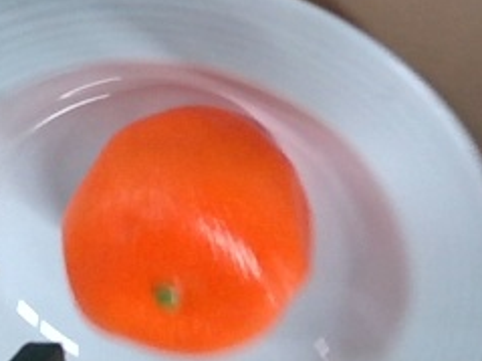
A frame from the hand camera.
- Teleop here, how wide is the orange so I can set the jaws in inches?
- Just about 2.8 in.
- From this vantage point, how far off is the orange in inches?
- Somewhere near 8.3 in.
